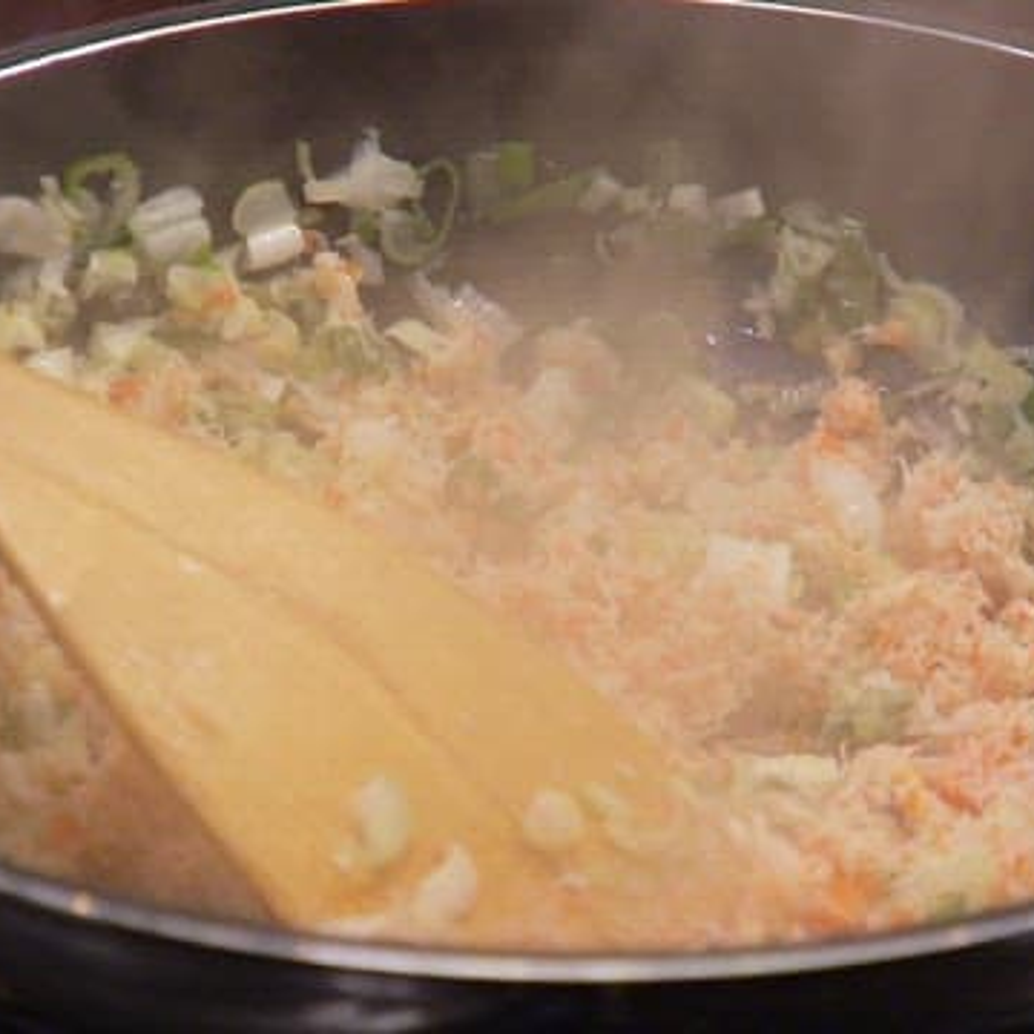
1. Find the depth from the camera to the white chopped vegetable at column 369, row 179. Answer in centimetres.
The depth is 50.2 centimetres.
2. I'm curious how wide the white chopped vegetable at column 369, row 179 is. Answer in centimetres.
Close to 1.3 centimetres.
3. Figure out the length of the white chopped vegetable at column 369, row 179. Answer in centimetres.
I make the white chopped vegetable at column 369, row 179 about 1.9 centimetres.
